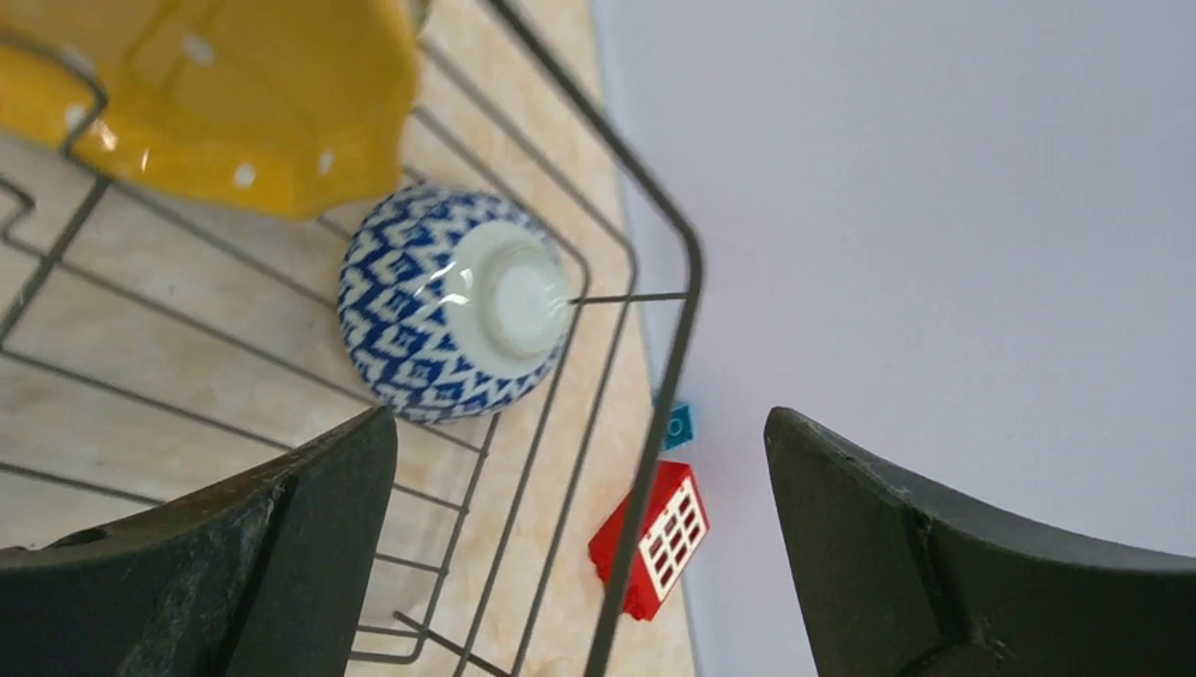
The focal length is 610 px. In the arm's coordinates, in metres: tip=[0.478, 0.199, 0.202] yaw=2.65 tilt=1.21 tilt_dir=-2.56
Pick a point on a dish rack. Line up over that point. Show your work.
Dish rack: at (51, 261)
Where the gripper would land: (263, 413)
Offset right in the picture ≈ -0.072 m
Offset up in the picture ≈ 0.051 m
Picture right, in the arm's axes = (cos(yaw), sin(yaw)) = (cos(2.65), sin(2.65)) = (-0.882, 0.472)
Picture up, in the arm's axes = (-sin(yaw), cos(yaw)) = (-0.472, -0.882)
Move = offset right * picture right + offset up * picture up = -0.072 * (-0.882, 0.472) + 0.051 * (-0.472, -0.882) = (0.039, -0.079) m
Goal = tip + move = (0.478, 0.199) + (0.039, -0.079) = (0.517, 0.120) m
Distance to move = sqrt(0.039^2 + (-0.079)^2) = 0.088 m
Already lined up (within 0.02 m)? 0.088 >= 0.02, so no
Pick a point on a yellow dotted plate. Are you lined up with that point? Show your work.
Yellow dotted plate: at (260, 88)
Where the gripper would land: (263, 413)
Offset right in the picture ≈ -0.054 m
Offset up in the picture ≈ 0.084 m
Picture right, in the arm's axes = (cos(yaw), sin(yaw)) = (cos(2.65), sin(2.65)) = (-0.882, 0.472)
Picture up, in the arm's axes = (-sin(yaw), cos(yaw)) = (-0.472, -0.882)
Move = offset right * picture right + offset up * picture up = -0.054 * (-0.882, 0.472) + 0.084 * (-0.472, -0.882) = (0.008, -0.100) m
Goal = tip + move = (0.478, 0.199) + (0.008, -0.100) = (0.486, 0.099) m
Distance to move = sqrt(0.008^2 + (-0.100)^2) = 0.100 m
Lined up (within 0.02 m)? 0.100 >= 0.02, so no
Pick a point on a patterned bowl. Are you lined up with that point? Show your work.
Patterned bowl: at (454, 288)
Where the gripper would land: (263, 413)
Offset right in the picture ≈ 0.040 m
Offset up in the picture ≈ 0.051 m
Picture right, in the arm's axes = (cos(yaw), sin(yaw)) = (cos(2.65), sin(2.65)) = (-0.882, 0.472)
Picture up, in the arm's axes = (-sin(yaw), cos(yaw)) = (-0.472, -0.882)
Move = offset right * picture right + offset up * picture up = 0.040 * (-0.882, 0.472) + 0.051 * (-0.472, -0.882) = (-0.059, -0.026) m
Goal = tip + move = (0.478, 0.199) + (-0.059, -0.026) = (0.419, 0.173) m
Distance to move = sqrt((-0.059)^2 + (-0.026)^2) = 0.064 m
Lined up (within 0.02 m)? 0.064 >= 0.02, so no
